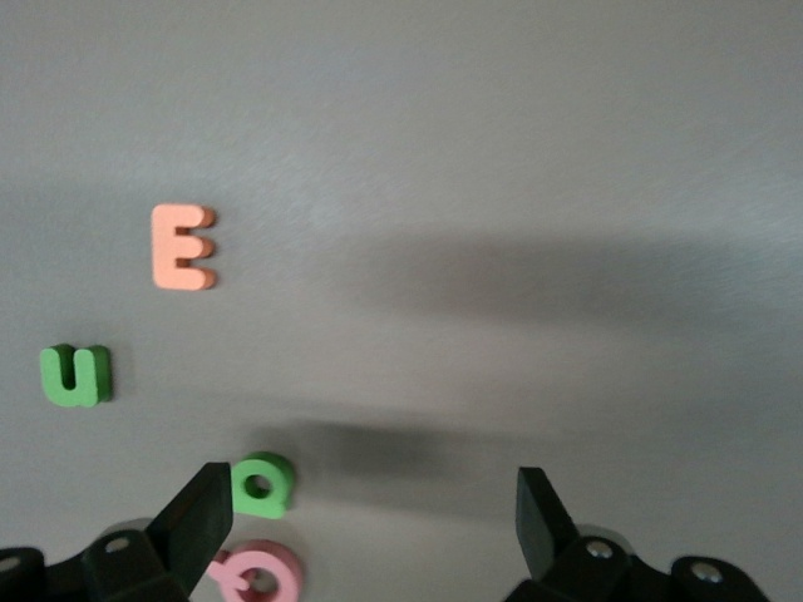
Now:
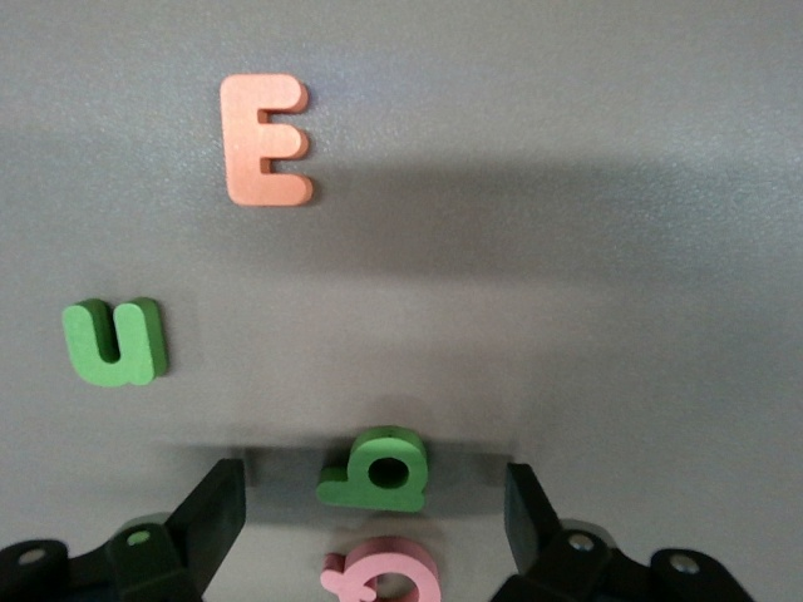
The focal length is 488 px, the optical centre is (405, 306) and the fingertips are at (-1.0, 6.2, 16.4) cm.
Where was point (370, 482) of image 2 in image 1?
[245, 493]
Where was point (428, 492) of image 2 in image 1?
[289, 504]
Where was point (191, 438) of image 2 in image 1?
[124, 450]
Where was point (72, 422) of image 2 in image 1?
[41, 431]
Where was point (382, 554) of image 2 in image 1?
[252, 552]
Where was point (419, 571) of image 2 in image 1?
[280, 568]
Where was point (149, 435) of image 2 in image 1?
[94, 446]
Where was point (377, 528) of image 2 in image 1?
[254, 531]
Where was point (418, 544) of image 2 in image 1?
[282, 546]
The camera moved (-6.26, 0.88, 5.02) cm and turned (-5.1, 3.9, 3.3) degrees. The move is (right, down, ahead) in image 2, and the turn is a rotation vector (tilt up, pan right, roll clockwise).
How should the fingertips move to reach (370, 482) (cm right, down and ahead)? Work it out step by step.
Match in image 1: (245, 493)
Lens distortion: small
Without the rotation = (245, 493) rotated by (5.1, -3.9, -3.3) degrees = (223, 458)
Disparity in x = 223 - 370 = -147 px
Pixels from centre = 223 - 405 = -182 px
Depth = (focal length · move right - pixels from centre · move ahead) / disparity = (488 · (-6.26) - (-182) · 5.02) / (-147) = (-3054.88 - (-913.64)) / (-147) = -2141.24 / (-147) = 14.6 cm
Right of the camera = (x - centre x) · depth / focal length = (370 - 405) · 14.6 / 488 = -1.0 cm
Down from the camera = (y - centre y) · depth / focal length = (482 - 306) · 14.6 / 488 = 5.3 cm
Offset = (right, down, depth) - fingertips = (-1.0, 5.3, 14.6) - (-1.0, 6.2, 16.4) = (0.0, -0.9, -1.8) cm
Between the fingers? maybe
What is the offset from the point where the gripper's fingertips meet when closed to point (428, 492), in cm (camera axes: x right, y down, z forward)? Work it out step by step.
Match in image 1: (289, 504)
Lens distortion: small
Without the rotation = (289, 504) rotated by (5.1, -3.9, -3.3) degrees = (268, 465)
Disparity in x = 268 - 428 = -160 px
Pixels from centre = 268 - 405 = -137 px
Depth = (focal length · move right - pixels from centre · move ahead) / disparity = (488 · (-6.26) - (-137) · 5.02) / (-160) = (-3054.88 - (-687.74)) / (-160) = -2367.14 / (-160) = 14.8 cm
Right of the camera = (x - centre x) · depth / focal length = (428 - 405) · 14.8 / 488 = 0.7 cm
Down from the camera = (y - centre y) · depth / focal length = (492 - 306) · 14.8 / 488 = 5.6 cm
Offset = (right, down, depth) - fingertips = (0.7, 5.6, 14.8) - (-1.0, 6.2, 16.4) = (1.7, -0.6, -1.6) cm
Between the fingers? yes
